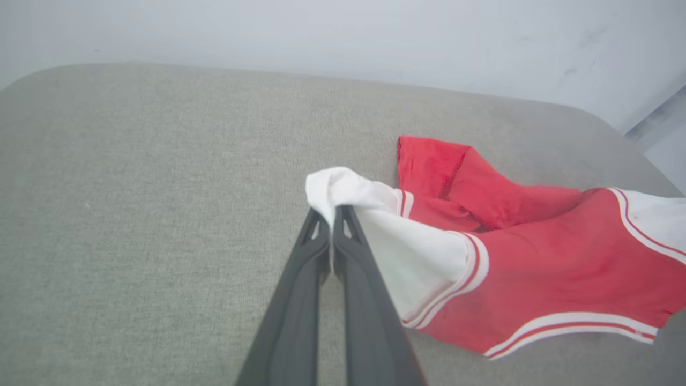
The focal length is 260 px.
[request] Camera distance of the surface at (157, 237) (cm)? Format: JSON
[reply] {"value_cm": 21.4}
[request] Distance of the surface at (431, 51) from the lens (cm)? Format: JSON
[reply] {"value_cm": 59.0}
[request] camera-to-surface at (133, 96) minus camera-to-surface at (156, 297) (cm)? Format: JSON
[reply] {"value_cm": 13.2}
